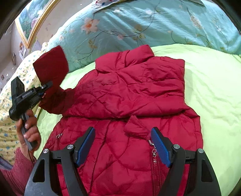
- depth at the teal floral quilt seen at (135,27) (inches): 12.4
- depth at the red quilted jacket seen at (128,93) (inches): 9.5
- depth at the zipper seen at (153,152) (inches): 5.6
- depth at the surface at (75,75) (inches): 21.6
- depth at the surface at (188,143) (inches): 4.4
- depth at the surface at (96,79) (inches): 12.2
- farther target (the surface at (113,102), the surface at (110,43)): surface at (110,43)
